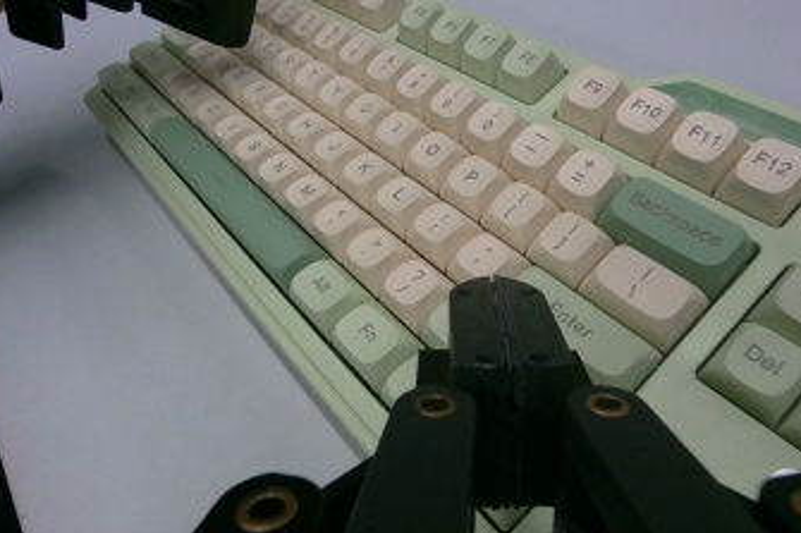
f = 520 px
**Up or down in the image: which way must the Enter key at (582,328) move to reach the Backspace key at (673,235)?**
Up.

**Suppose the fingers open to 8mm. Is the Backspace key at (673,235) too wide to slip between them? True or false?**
True.

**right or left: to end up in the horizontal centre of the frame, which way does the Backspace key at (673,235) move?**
Left.

